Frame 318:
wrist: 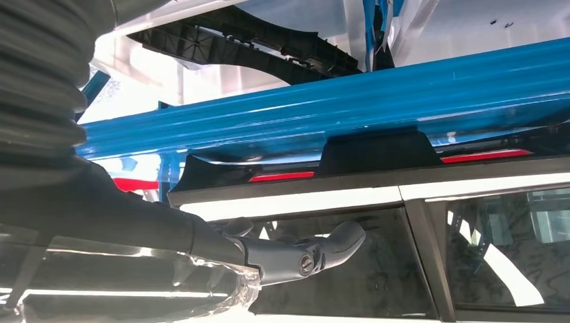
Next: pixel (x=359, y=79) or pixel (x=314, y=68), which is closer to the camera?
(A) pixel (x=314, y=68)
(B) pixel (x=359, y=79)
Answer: (B) pixel (x=359, y=79)
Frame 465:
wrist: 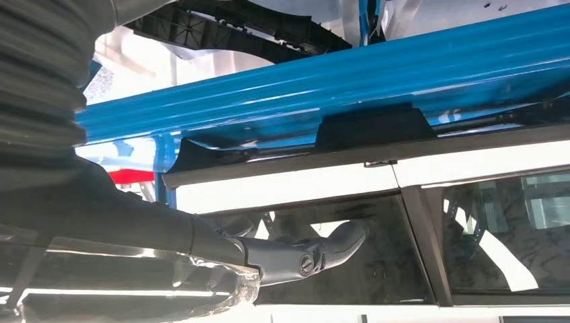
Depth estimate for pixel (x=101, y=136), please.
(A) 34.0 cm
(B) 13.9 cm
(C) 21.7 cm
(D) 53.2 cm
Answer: (C) 21.7 cm
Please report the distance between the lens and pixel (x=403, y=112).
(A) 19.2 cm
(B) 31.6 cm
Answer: (A) 19.2 cm
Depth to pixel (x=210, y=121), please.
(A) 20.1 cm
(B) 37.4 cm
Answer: (A) 20.1 cm
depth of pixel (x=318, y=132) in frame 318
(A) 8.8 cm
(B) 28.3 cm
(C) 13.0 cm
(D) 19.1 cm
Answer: (D) 19.1 cm
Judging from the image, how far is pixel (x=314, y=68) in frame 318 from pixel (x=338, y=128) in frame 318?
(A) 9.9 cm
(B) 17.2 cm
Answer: (B) 17.2 cm
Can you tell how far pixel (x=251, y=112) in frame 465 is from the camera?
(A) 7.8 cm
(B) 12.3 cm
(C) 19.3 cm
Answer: (C) 19.3 cm
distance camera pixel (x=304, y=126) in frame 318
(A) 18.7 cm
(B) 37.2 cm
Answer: (A) 18.7 cm
